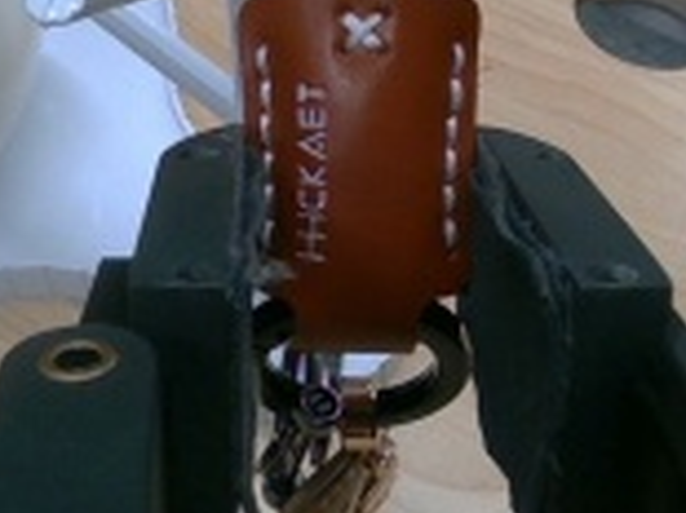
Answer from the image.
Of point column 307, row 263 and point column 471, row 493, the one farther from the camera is point column 471, row 493.
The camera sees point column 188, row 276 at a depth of 3.0 inches.
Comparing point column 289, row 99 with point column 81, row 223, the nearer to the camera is point column 289, row 99.
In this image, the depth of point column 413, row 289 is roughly 3.8 inches.
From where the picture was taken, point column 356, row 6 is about 3.5 inches away.
